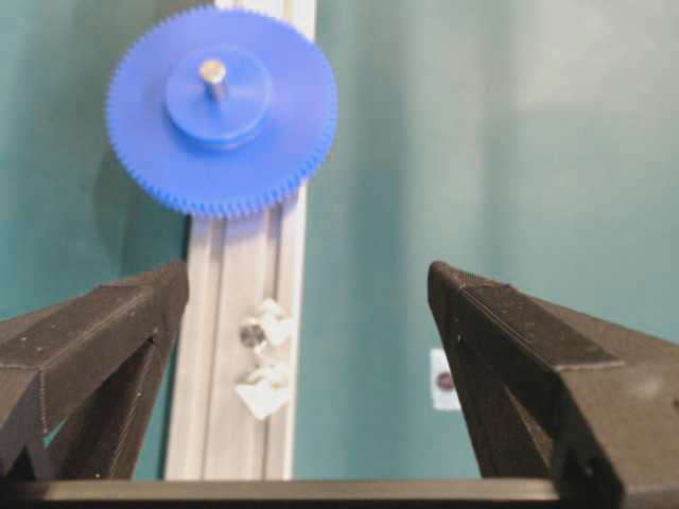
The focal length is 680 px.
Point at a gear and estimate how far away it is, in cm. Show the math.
Position in the image: (223, 101)
Edges: (107, 101), (335, 125)
Size in pixels = √((335 - 107)² + (125 - 101)²) = 229 px
True size ≈ 12.0 cm
Depth = focal length × true size / size in pixels = 680 × 12.0 / 229 = 35.6 cm
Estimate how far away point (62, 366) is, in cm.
9.8
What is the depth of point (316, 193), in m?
0.399
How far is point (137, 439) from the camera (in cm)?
13.4
